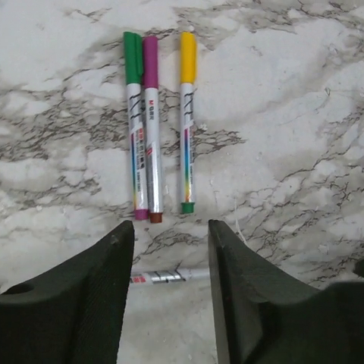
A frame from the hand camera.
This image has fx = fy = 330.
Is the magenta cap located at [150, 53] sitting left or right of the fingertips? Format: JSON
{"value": "left"}
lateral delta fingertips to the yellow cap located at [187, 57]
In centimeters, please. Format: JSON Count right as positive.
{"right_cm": 0.9}
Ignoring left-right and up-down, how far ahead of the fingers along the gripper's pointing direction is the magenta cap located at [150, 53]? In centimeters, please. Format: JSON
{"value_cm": 15.3}
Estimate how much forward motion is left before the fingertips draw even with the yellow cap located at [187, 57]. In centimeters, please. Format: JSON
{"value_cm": 16.0}
